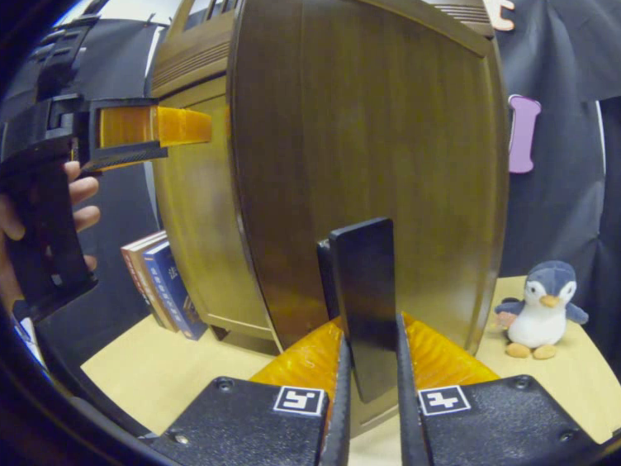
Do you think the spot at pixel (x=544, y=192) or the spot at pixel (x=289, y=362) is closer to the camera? the spot at pixel (x=289, y=362)
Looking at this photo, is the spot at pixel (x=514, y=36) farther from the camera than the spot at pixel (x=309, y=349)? yes
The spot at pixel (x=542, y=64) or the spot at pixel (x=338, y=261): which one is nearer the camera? the spot at pixel (x=338, y=261)
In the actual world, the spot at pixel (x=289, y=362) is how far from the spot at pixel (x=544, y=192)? about 33.0 inches
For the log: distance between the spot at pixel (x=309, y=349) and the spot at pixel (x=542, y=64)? about 37.1 inches
